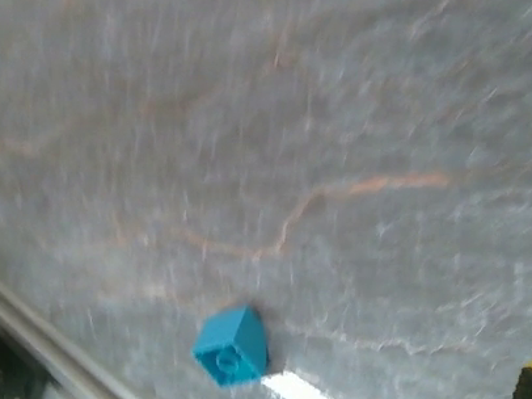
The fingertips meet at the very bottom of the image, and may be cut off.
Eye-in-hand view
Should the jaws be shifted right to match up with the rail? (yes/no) No.
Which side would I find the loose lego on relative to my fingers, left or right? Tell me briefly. left
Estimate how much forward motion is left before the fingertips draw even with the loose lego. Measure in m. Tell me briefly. Close to 0.15 meters.
